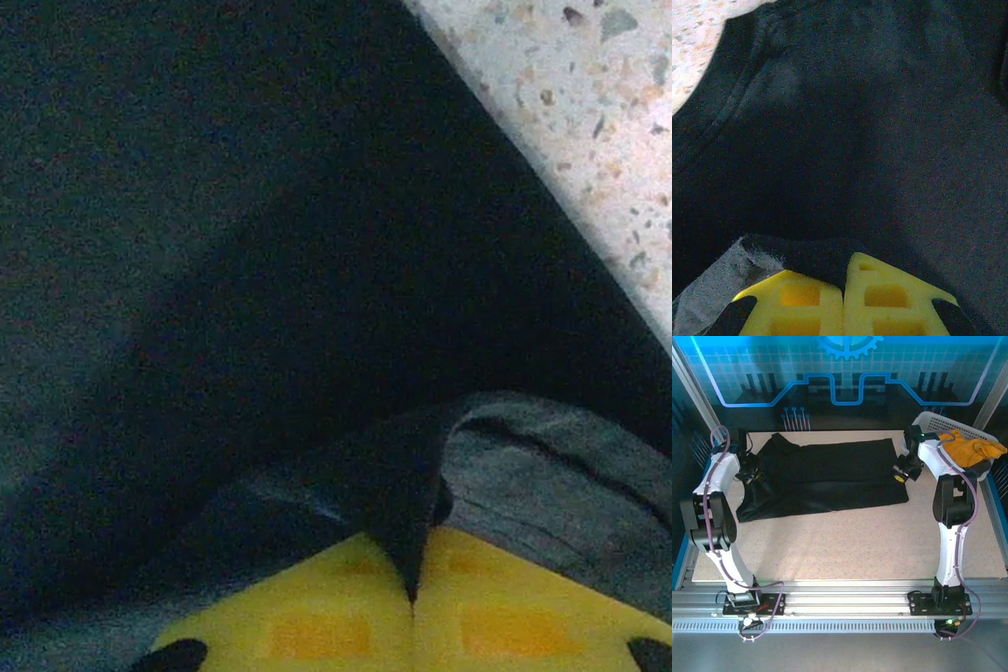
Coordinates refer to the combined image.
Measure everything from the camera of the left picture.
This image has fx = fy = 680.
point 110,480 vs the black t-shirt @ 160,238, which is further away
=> point 110,480
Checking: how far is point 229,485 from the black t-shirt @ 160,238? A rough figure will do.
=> 6 centimetres
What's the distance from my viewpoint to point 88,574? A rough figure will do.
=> 18 centimetres
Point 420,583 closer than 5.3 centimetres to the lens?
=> no
